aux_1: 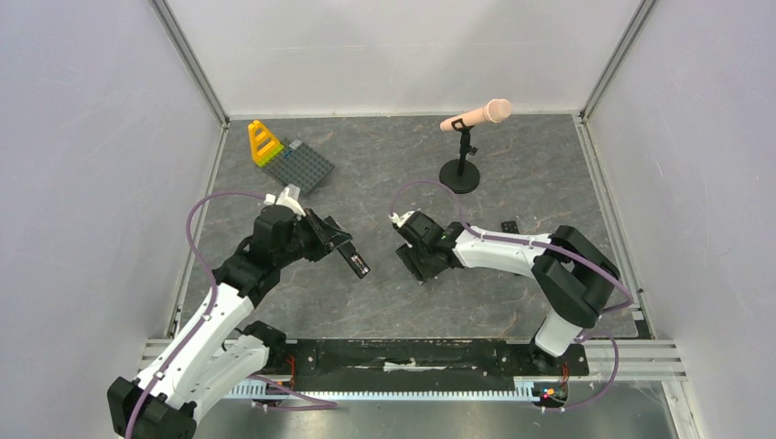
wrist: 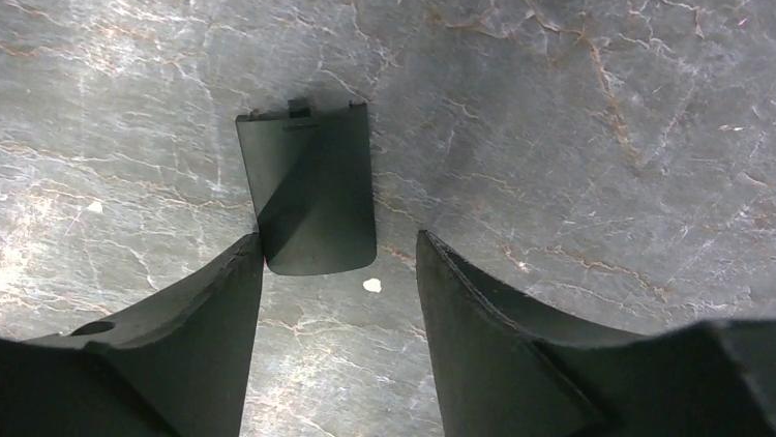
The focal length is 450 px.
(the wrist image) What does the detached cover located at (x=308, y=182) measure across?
3.9 cm

